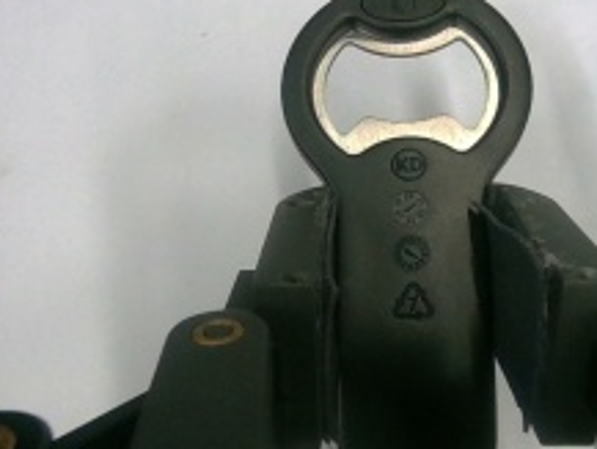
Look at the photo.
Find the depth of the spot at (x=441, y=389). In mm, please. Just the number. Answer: 80
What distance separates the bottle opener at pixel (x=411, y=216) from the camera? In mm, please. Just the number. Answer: 87
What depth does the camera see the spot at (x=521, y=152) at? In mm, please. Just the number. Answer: 141
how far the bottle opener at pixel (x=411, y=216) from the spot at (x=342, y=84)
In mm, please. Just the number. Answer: 80
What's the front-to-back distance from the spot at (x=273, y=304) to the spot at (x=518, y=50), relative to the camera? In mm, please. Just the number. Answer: 20
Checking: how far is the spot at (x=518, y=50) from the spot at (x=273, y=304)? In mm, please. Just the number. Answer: 58
